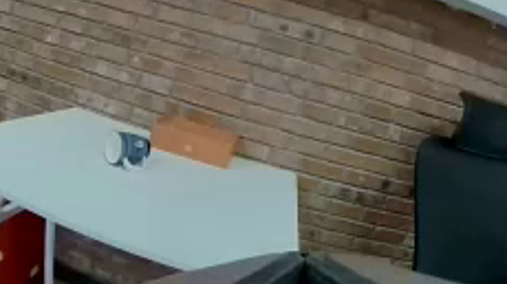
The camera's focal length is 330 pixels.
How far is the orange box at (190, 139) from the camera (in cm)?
95.7
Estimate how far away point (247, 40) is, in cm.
102.7
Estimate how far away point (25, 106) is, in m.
1.034
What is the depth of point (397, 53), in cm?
103.4
